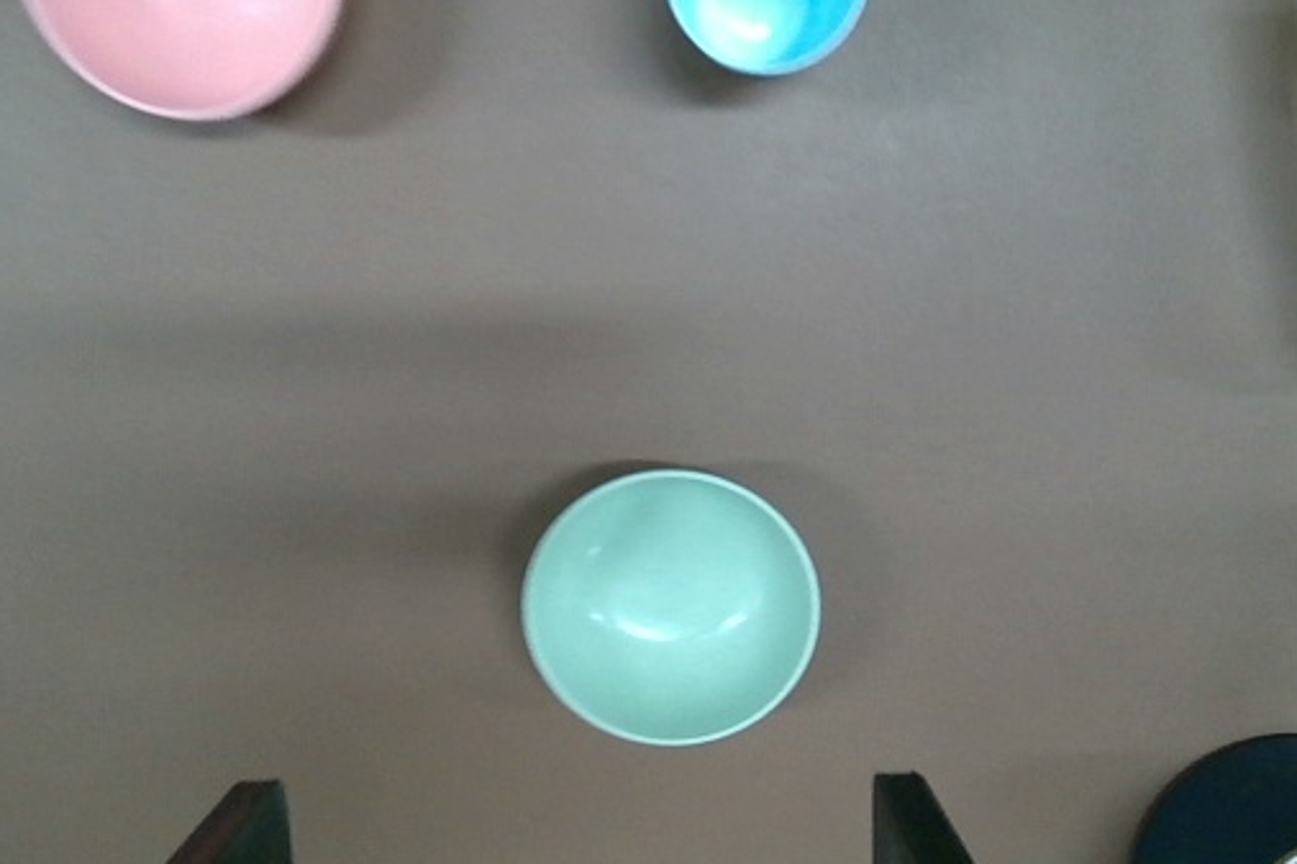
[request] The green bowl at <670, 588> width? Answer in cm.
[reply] ~14.0 centimeters
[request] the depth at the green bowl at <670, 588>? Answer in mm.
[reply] ~506 millimeters
